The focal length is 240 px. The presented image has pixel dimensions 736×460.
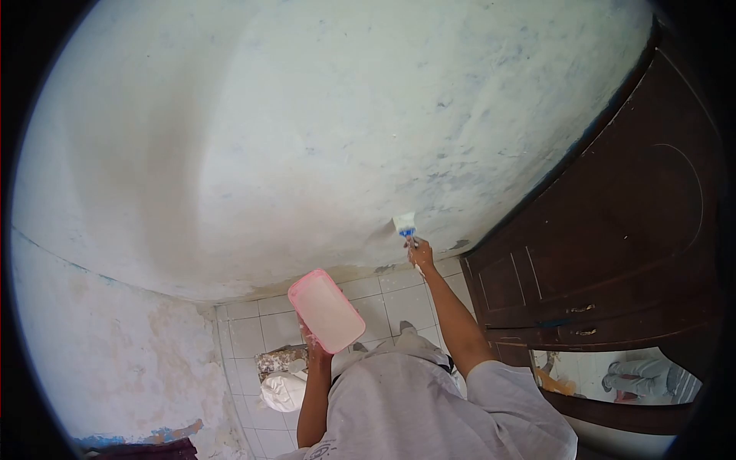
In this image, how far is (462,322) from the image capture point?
457mm

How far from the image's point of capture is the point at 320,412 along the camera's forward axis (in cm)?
40.8

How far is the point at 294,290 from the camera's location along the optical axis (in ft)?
1.758

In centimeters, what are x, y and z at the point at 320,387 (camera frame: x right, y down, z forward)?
(-12.2, 34.1, 45.5)

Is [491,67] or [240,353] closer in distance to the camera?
[491,67]

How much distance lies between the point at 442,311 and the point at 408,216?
12.82 inches

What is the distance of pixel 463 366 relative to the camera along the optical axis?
0.371 m

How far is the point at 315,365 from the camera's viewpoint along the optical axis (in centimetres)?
49.3

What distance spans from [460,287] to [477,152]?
1.256 metres

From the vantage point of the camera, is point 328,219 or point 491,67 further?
point 328,219

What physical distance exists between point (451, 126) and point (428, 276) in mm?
369

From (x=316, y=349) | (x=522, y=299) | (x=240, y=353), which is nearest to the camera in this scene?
(x=316, y=349)

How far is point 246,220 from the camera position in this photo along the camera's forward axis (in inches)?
20.56

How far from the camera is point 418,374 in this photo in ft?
1.387

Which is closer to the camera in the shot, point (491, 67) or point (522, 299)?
point (491, 67)

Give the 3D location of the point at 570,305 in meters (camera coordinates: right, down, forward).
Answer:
(0.736, 0.250, 0.626)

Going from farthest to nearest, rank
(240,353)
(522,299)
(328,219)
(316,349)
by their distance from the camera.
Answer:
1. (240,353)
2. (522,299)
3. (328,219)
4. (316,349)

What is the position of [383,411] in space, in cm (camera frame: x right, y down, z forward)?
(1.4, 25.7, 28.3)

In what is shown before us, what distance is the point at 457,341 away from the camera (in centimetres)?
42.6

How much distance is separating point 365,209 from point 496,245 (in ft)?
2.748

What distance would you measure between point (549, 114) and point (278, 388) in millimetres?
1382

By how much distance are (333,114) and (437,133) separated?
0.206m

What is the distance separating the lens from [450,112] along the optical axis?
35.5 cm
